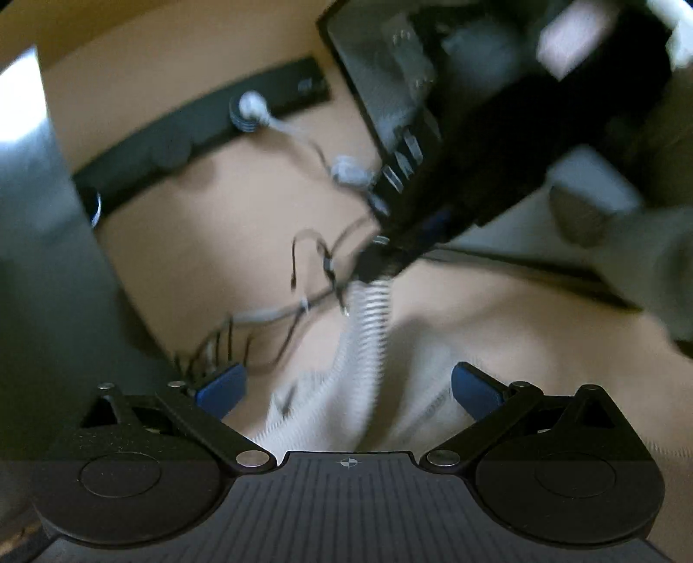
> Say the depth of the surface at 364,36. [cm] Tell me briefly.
The depth is 31.8 centimetres.
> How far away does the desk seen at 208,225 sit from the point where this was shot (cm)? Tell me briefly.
Roughly 42.8 centimetres from the viewpoint.
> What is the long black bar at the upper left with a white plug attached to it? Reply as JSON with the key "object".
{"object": "power strip"}
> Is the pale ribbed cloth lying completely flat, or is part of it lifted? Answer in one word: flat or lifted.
Lifted
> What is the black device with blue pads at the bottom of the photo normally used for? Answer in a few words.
Gripping and picking up objects
